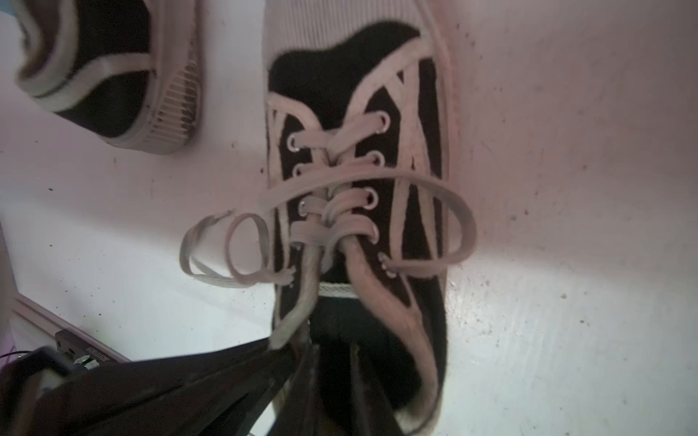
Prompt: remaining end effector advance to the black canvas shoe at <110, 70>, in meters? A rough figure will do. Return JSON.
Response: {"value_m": 0.09}

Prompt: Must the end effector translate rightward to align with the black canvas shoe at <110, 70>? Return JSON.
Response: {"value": false}

